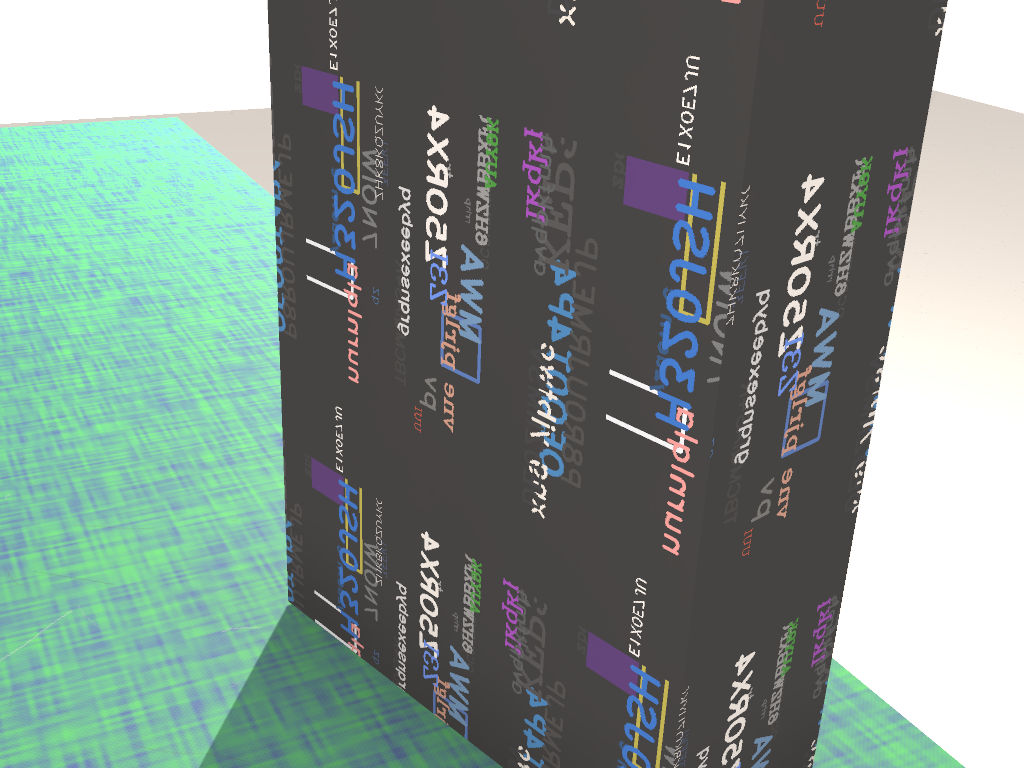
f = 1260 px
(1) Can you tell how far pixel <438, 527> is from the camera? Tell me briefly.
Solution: Its depth is about 31.6 cm.
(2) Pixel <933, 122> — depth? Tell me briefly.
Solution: Pixel <933, 122> sits about 511.3 cm away.
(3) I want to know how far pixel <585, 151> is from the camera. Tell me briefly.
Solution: That's 24.6 cm.
